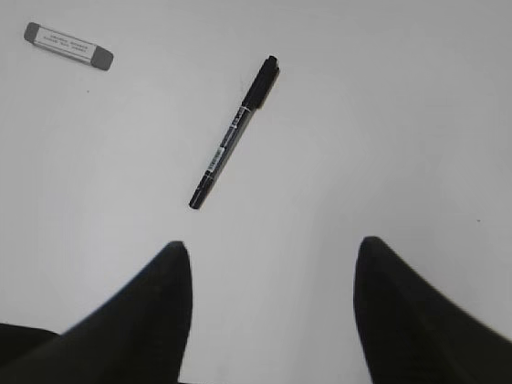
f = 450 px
gripper approach offset of the eraser = 268 mm.
the lone pen side-to-side offset from the fingertips = Left by 30 mm.
jaw alignment to the eraser = Left by 157 mm / up by 24 mm.
the lone pen offset from the fingertips along pointing direction = 243 mm.
